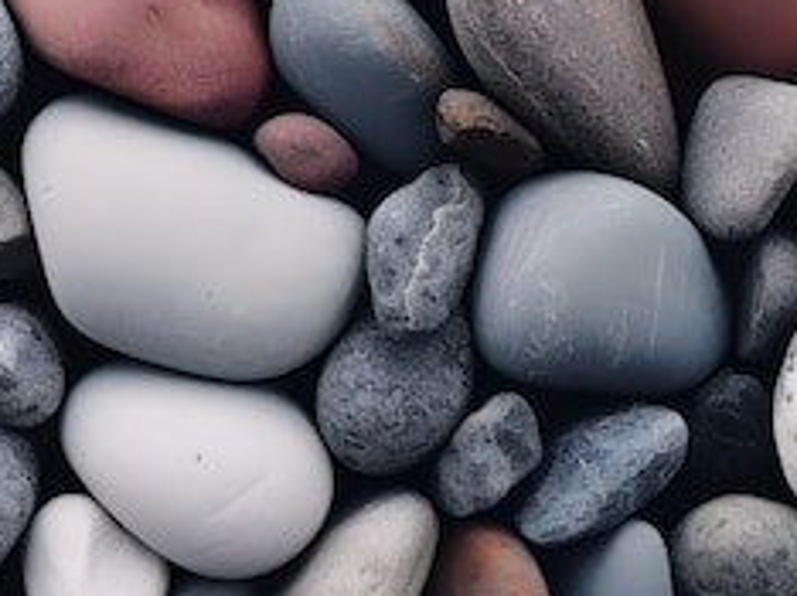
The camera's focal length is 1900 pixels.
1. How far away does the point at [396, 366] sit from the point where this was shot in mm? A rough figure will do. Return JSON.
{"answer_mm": 314}
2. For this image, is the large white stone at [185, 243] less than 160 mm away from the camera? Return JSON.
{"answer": false}
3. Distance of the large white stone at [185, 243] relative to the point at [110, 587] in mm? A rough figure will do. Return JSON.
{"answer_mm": 59}
